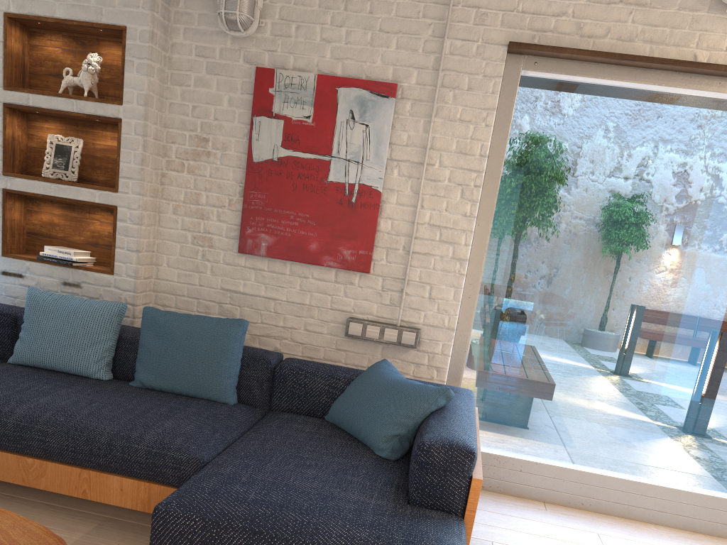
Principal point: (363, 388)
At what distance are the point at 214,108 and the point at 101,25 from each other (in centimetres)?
66

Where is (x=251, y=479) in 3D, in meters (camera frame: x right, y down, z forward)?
(-0.39, 0.32, 2.18)

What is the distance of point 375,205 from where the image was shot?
128 inches

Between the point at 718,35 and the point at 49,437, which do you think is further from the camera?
the point at 718,35

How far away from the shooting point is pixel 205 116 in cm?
332

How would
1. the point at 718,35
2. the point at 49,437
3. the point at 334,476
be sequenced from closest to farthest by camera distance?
the point at 334,476
the point at 49,437
the point at 718,35

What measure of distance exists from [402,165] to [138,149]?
139 centimetres

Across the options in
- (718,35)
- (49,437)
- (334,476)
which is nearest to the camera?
(334,476)

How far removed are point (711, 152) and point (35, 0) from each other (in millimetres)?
3500

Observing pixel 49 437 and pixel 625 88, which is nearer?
pixel 49 437

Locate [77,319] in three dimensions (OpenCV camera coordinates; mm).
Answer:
(-1409, -336, 3053)

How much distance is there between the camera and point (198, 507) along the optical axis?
1.98 meters

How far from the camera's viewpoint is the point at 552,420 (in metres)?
3.47

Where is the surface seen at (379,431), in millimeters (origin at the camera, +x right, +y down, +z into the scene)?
(67, 186, 2614)

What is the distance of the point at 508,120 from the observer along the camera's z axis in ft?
10.2

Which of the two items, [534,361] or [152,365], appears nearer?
[152,365]

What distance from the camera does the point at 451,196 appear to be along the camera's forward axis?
10.5 ft

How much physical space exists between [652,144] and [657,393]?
128cm

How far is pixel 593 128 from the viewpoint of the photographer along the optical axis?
123 inches

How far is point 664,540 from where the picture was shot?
3247 millimetres

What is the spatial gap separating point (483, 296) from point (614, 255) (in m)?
0.70

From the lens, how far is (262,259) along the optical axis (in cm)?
344

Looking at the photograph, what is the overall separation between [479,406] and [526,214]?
1069 millimetres
